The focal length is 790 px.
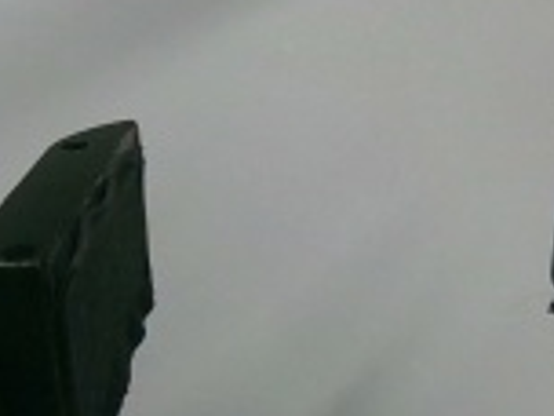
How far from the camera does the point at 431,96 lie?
0.714ft

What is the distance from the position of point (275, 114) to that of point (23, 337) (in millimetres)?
135

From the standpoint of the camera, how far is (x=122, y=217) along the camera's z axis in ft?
0.30

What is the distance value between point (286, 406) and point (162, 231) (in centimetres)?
4.8

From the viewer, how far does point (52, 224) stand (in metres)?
0.08

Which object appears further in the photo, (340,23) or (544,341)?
(340,23)

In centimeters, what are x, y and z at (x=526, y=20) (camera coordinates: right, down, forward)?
(7.9, -5.9, 24.7)

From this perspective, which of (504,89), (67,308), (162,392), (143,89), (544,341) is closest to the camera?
(67,308)

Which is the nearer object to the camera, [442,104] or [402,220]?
[402,220]

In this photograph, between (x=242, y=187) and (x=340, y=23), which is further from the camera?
(x=340, y=23)

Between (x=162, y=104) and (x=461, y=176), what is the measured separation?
7.8cm

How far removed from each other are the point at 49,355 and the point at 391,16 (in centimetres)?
18.4

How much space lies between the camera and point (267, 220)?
0.18 m

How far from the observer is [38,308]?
0.07 meters

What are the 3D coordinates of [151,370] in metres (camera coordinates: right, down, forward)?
(-0.024, 0.032, 0.156)

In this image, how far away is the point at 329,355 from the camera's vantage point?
16.3 cm

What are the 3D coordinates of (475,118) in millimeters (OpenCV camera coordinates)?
(55, -24, 216)

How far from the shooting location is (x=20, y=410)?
78 mm

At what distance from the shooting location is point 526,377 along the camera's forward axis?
6.58 inches

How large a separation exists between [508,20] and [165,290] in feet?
0.48

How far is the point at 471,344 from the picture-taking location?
17.0cm

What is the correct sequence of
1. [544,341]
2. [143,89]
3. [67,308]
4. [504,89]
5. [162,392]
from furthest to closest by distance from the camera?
[504,89] → [143,89] → [544,341] → [162,392] → [67,308]
